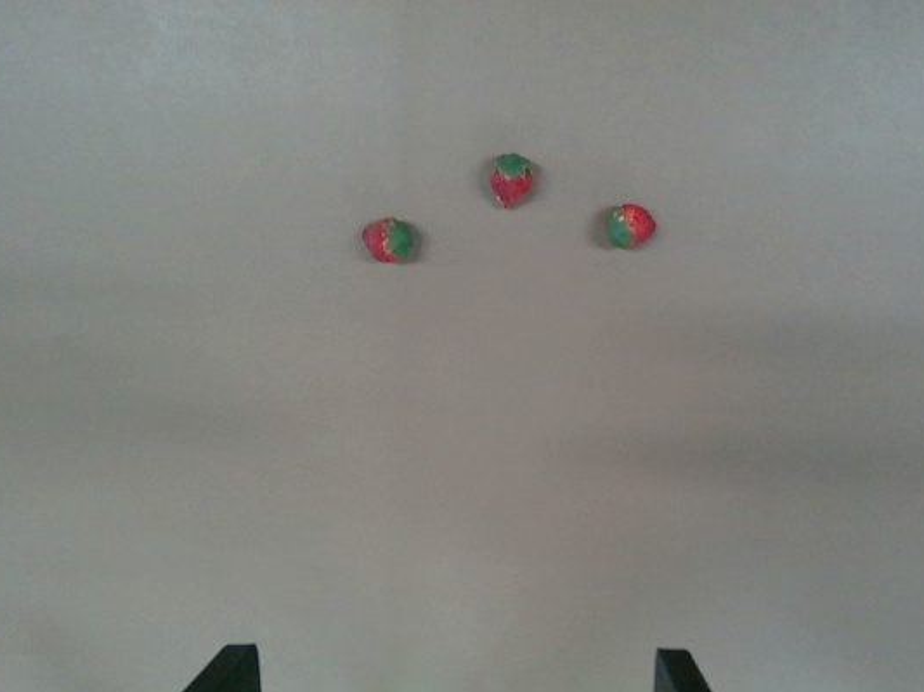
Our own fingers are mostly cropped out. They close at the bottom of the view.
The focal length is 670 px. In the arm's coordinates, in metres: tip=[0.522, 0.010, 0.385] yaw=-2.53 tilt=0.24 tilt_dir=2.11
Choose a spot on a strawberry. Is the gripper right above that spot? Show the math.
Strawberry: pixel (514, 172)
Where the gripper would land: (498, 323)
Offset right in the picture: about 0.013 m
Offset up in the picture: about 0.113 m
Picture right, in the arm's axes = (cos(yaw), sin(yaw)) = (cos(-2.53), sin(-2.53)) = (-0.819, -0.574)
Picture up, in the arm's axes = (-sin(yaw), cos(yaw)) = (0.574, -0.819)
Move = offset right * picture right + offset up * picture up = 0.013 * (-0.819, -0.574) + 0.113 * (0.574, -0.819) = (0.054, -0.100) m
Goal = tip + move = (0.522, 0.010) + (0.054, -0.100) = (0.576, -0.090) m
Length of the move = sqrt(0.054^2 + (-0.100)^2) = 0.114 m
Lined up (within 0.02 m)? 0.114 >= 0.02, so no
